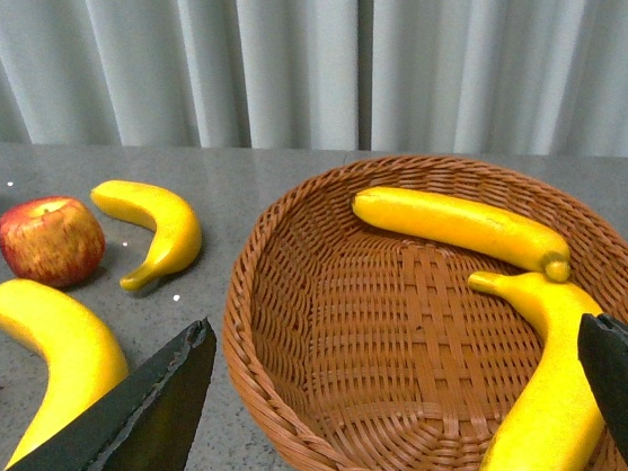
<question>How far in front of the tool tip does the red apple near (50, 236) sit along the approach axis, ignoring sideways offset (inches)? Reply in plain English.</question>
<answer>The red apple near (50, 236) lies ahead of the gripper tips, along the gripper axis, by 8.3 in.</answer>
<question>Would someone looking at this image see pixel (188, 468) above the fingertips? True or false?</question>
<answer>False.</answer>
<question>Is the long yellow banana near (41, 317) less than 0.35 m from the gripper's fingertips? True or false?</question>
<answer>true</answer>
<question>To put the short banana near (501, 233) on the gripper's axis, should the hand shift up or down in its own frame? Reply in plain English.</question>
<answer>For pointing at the short banana near (501, 233), the required vertical shift in the gripper frame is down.</answer>
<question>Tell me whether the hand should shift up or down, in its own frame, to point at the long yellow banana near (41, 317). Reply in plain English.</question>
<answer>In the gripper's frame, the vertical direction toward the long yellow banana near (41, 317) is down.</answer>
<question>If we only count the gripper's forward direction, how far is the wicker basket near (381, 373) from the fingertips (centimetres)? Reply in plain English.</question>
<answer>For the fingertips to be even with the wicker basket near (381, 373), the arm must advance 11.7 cm.</answer>
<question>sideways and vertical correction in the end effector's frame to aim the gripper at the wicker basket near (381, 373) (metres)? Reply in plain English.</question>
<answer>The alignment correction needed for the wicker basket near (381, 373) in the end effector's frame is 0.013 m right and 0.145 m down.</answer>
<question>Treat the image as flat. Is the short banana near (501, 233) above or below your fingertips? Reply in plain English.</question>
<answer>The short banana near (501, 233) appears above the fingertips in the image.</answer>
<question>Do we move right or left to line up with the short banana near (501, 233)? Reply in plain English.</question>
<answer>To line up with the short banana near (501, 233), the gripper must shift right.</answer>
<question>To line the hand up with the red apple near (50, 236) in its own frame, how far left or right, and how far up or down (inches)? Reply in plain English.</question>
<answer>To center the red apple near (50, 236) on the tool axis, the gripper moves 9.1 in left and 4.1 in down.</answer>
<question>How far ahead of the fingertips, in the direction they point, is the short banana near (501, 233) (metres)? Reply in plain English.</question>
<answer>The approach depth from the fingertips to the short banana near (501, 233) is about 0.217 m.</answer>
